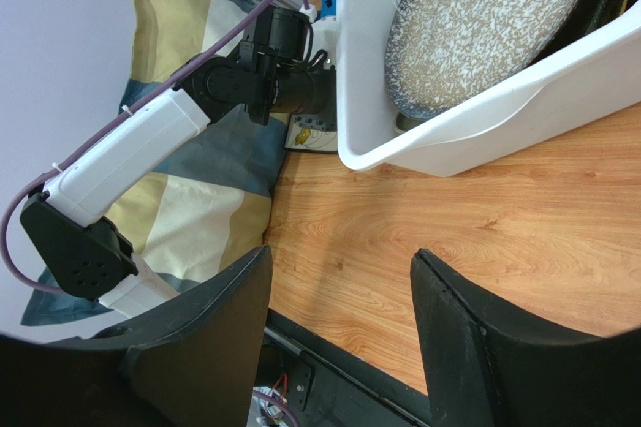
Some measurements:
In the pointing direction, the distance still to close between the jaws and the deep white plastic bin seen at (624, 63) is 17.6 centimeters.
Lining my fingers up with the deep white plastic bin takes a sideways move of 20.4 centimeters to the right.
